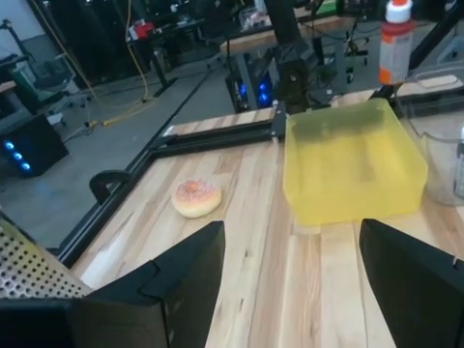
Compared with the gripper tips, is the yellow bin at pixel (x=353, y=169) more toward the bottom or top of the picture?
Top.
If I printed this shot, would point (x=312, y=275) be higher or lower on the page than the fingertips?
Lower.
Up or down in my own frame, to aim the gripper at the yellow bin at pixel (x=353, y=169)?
Down.
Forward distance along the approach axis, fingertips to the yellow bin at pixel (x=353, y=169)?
About 41.3 centimetres.
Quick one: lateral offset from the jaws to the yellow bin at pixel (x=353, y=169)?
13.5 centimetres to the right.
